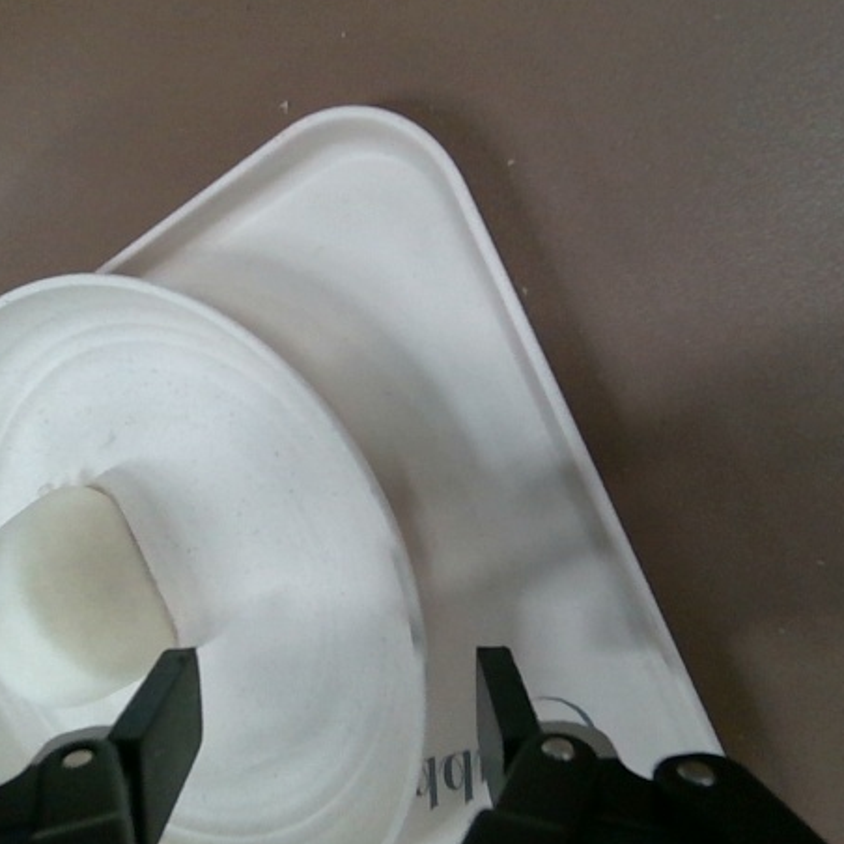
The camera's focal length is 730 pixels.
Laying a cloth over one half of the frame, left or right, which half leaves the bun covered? Left
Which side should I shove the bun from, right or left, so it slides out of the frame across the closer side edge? Right
